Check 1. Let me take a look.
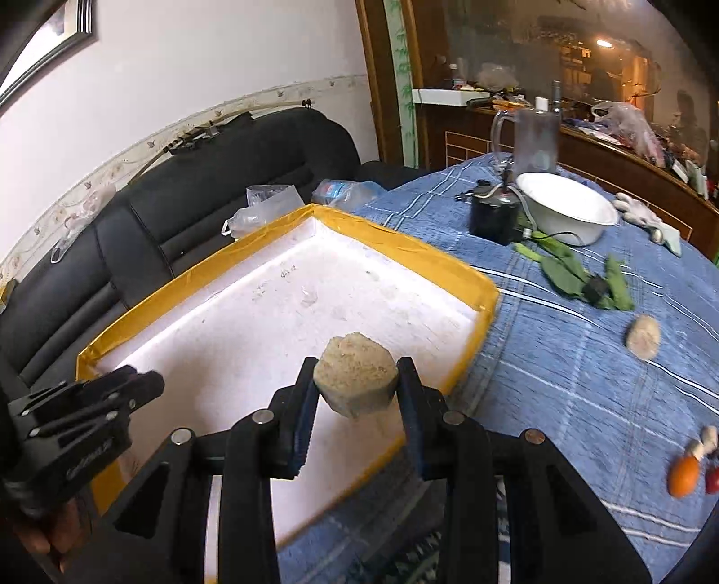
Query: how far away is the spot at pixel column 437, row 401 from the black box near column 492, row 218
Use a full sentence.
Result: The straight-line distance between the black box near column 492, row 218 and the spot at pixel column 437, row 401 is 0.25 m.
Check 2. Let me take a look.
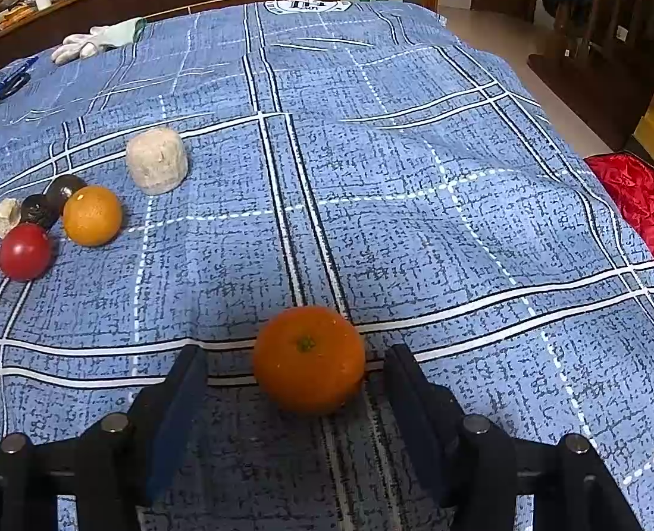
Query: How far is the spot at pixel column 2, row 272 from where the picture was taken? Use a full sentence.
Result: From the lens, the spot at pixel column 2, row 272 is about 0.15 m away.
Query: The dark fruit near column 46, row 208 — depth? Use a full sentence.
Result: The image puts the dark fruit near column 46, row 208 at a depth of 0.16 m.
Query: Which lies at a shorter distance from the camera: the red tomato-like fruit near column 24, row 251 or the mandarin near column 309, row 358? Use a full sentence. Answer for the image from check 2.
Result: In the comparison between the red tomato-like fruit near column 24, row 251 and the mandarin near column 309, row 358, the closer to the camera is the mandarin.
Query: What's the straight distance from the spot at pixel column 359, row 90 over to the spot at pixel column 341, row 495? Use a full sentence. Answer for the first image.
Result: Measured point to point, the spot at pixel column 359, row 90 and the spot at pixel column 341, row 495 are 1.59 m apart.
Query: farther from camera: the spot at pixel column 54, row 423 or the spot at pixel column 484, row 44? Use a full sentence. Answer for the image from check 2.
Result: From the camera's viewpoint, the farther of the spot at pixel column 54, row 423 and the spot at pixel column 484, row 44 is the spot at pixel column 484, row 44.
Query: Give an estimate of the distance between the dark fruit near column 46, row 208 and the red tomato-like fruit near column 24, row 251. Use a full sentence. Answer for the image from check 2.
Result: The dark fruit near column 46, row 208 and the red tomato-like fruit near column 24, row 251 sit about 0.04 m from each other.
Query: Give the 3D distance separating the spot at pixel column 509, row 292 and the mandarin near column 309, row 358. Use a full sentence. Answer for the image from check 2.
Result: The estimated distance from the mandarin near column 309, row 358 to the spot at pixel column 509, row 292 is 0.09 m.
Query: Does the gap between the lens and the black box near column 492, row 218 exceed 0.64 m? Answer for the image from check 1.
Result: No
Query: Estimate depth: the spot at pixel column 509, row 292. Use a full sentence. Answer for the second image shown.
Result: The range from the camera to the spot at pixel column 509, row 292 is 0.13 m.
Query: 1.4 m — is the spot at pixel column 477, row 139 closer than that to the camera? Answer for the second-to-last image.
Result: Yes
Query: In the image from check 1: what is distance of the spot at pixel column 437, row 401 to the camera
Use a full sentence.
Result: The spot at pixel column 437, row 401 lies at roughly 0.08 m from the camera.
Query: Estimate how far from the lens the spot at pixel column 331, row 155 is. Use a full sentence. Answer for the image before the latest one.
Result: The camera is separated from the spot at pixel column 331, row 155 by 1.01 m.
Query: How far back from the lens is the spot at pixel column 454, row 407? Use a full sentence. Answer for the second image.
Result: The depth at the spot at pixel column 454, row 407 is 0.08 m.
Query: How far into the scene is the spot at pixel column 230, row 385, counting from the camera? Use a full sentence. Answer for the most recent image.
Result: The distance between the lens and the spot at pixel column 230, row 385 is 0.12 m.
